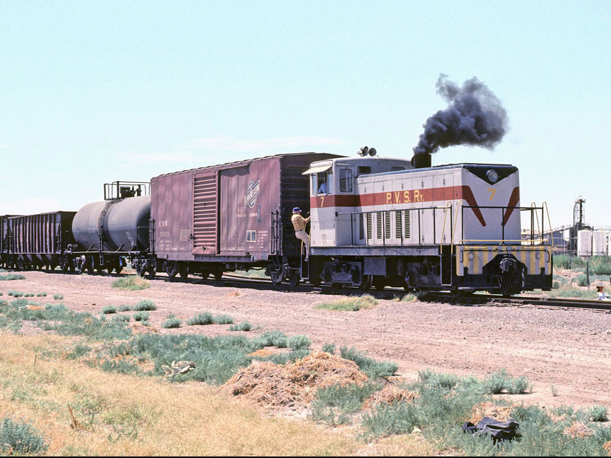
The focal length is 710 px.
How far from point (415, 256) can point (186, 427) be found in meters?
13.3

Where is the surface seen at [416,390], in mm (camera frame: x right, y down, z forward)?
(1417, 2067, 9125)

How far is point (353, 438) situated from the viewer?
284 inches

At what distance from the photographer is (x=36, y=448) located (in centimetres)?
621

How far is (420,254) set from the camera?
1892 centimetres

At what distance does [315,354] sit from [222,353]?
6.38ft

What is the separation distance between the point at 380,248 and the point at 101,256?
69.7 ft

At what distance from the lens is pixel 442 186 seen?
744 inches

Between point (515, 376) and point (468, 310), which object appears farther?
point (468, 310)

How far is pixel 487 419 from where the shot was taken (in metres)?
7.22

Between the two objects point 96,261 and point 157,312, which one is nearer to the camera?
point 157,312

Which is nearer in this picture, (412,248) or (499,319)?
(499,319)

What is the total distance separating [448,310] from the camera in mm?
17221

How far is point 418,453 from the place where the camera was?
6519 millimetres

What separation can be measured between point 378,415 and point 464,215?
11.6 meters

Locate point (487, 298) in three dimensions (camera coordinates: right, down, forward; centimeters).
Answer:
(473, 180, 1857)

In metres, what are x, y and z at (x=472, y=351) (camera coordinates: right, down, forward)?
(2.88, 2.11, 12.32)

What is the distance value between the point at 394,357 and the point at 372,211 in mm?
9207

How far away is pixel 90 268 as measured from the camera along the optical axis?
38923mm

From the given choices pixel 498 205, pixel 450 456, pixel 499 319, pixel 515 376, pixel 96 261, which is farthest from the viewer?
pixel 96 261

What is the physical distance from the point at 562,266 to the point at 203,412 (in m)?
46.4

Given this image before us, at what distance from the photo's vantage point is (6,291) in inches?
1124

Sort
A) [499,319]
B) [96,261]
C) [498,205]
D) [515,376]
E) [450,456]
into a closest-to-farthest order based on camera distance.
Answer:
1. [450,456]
2. [515,376]
3. [499,319]
4. [498,205]
5. [96,261]
